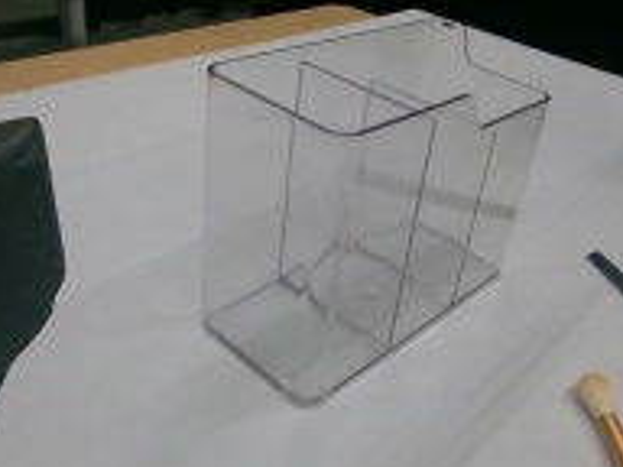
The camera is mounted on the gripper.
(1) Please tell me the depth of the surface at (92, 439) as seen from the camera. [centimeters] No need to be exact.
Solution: 23cm
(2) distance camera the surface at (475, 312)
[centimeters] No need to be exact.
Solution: 29cm
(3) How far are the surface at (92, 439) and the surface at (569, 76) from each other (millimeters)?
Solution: 481mm
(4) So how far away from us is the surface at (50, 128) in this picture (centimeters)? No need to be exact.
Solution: 40cm
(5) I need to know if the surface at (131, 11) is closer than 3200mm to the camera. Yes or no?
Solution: yes
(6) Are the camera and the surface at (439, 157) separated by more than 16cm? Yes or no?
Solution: yes
